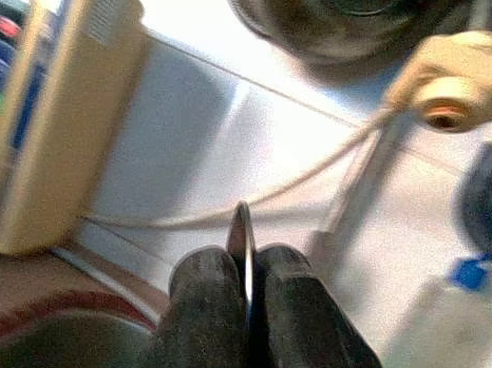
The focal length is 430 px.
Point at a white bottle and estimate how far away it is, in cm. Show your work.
Location: (452, 328)
Opposite edges: (405, 315), (482, 363)
Span in pixels = sqrt((482 - 405)^2 + (363 - 315)^2) = 91 px
Actual span ≈ 9.3 cm
Distance from the camera = focal length * actual span / span in pixels = 430 * 9.3 / 91 = 43.9 cm
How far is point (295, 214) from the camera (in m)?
0.481
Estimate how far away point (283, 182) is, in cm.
46.7
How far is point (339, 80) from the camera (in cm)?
46.1
